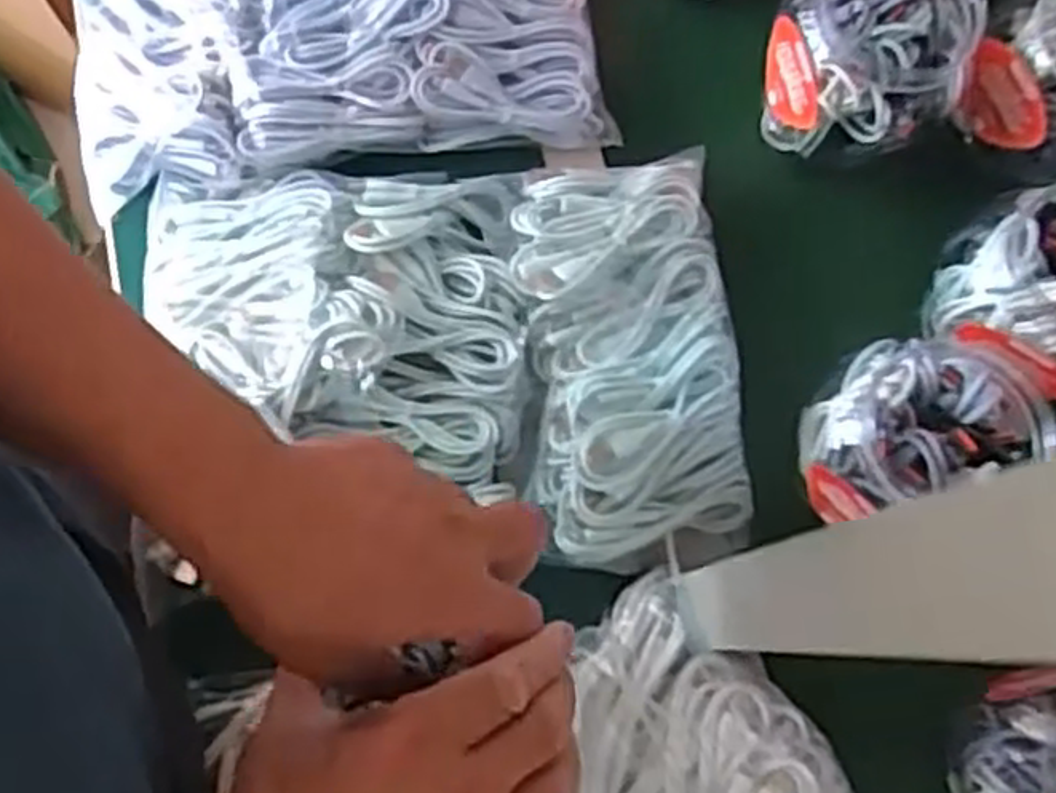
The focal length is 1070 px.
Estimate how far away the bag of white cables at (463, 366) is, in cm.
64.0
